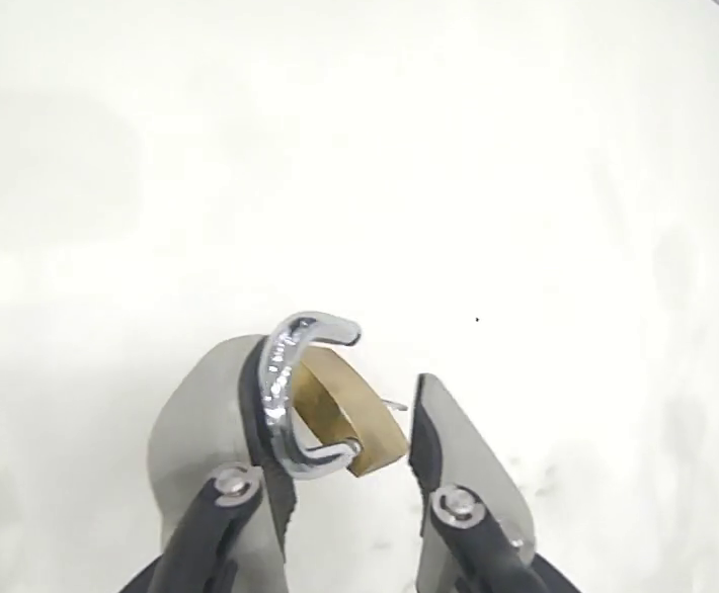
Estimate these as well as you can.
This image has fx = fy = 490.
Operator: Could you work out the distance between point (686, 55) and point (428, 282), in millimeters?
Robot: around 316 millimeters
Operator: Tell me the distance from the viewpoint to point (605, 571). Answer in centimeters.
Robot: around 24.3 centimeters
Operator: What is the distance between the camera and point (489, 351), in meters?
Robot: around 0.217 meters
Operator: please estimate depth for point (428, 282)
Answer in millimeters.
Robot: around 206 millimeters
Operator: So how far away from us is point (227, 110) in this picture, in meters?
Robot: around 0.173 meters
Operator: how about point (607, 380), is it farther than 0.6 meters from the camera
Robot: no
